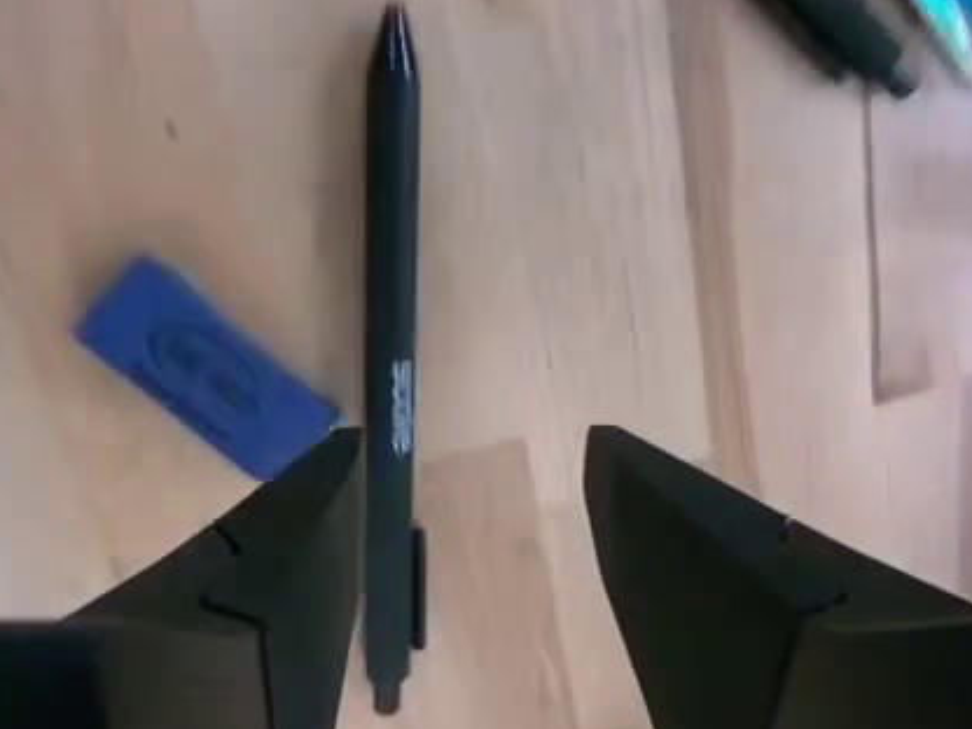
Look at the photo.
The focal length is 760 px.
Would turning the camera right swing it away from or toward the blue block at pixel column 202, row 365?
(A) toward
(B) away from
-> B
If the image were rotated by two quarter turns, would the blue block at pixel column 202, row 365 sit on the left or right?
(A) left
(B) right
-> B
